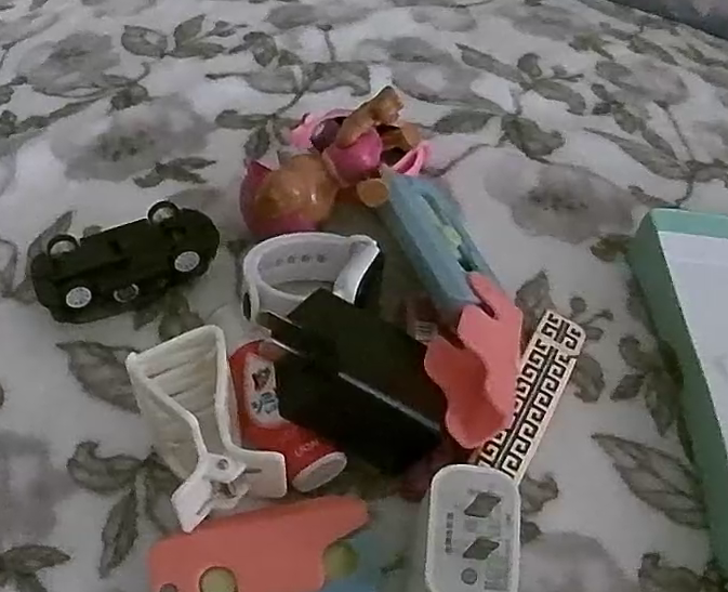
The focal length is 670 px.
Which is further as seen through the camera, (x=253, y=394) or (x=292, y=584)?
(x=253, y=394)

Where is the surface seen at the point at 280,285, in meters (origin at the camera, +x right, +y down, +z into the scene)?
(-0.033, -0.004, 0.264)

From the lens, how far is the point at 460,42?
40.3 cm

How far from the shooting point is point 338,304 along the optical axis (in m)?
0.212

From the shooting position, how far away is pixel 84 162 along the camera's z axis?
31.1 cm

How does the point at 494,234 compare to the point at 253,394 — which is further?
the point at 494,234

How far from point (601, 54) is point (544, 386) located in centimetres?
29.0

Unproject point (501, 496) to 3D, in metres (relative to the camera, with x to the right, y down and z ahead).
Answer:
(0.041, 0.056, 0.184)

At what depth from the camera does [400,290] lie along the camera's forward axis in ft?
0.879

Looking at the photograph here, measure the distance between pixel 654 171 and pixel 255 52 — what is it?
235 millimetres

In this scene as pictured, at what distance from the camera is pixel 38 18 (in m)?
0.412

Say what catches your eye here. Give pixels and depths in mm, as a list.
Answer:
- teal tray (685, 356): 247 mm

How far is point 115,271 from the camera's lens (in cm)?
24.4

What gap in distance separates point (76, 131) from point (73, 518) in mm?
206

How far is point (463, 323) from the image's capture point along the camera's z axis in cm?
22.2

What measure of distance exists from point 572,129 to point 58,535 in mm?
327

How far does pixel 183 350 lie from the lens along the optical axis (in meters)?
0.197

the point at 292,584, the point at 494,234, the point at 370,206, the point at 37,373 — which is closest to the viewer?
the point at 292,584
